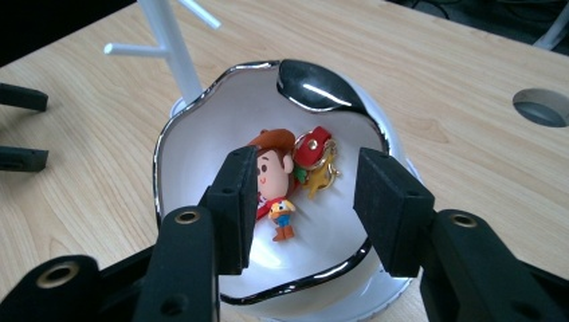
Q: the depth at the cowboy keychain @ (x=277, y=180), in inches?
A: about 7 in
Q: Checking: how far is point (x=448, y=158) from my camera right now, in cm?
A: about 24 cm
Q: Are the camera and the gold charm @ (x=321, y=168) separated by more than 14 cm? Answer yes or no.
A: yes
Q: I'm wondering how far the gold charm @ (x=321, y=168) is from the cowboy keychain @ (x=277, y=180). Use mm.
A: about 33 mm
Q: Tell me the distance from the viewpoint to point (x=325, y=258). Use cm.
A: about 18 cm
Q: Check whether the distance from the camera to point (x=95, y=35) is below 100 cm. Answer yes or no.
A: yes
